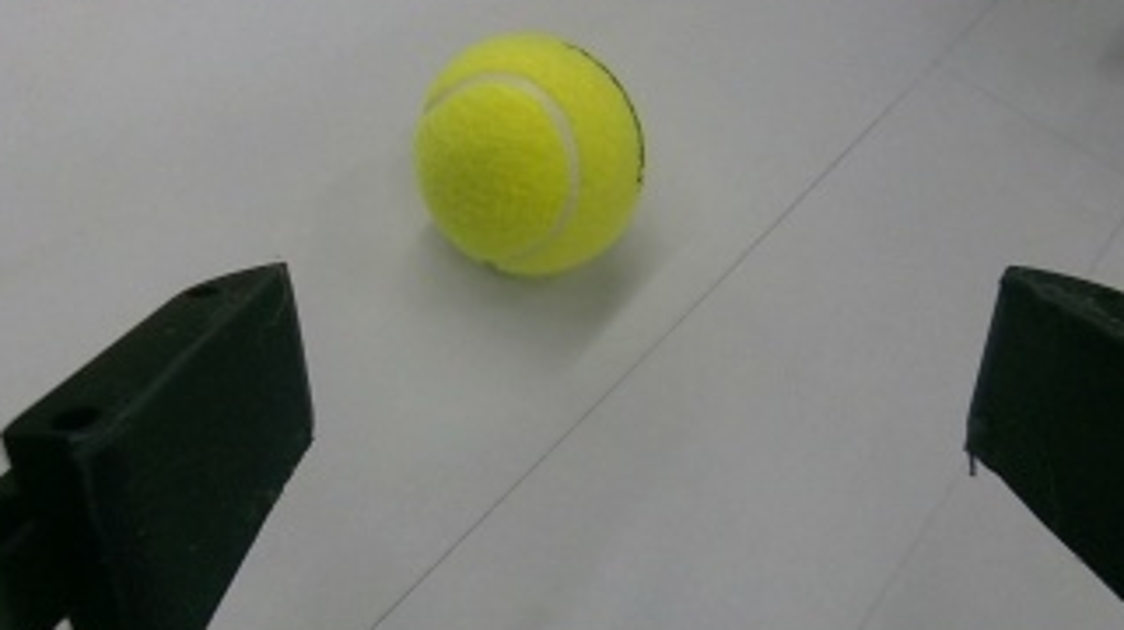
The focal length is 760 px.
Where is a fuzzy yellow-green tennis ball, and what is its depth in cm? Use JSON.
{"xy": [526, 131], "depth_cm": 19.1}
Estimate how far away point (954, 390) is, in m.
0.236
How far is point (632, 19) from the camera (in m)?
0.308
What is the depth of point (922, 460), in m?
0.223
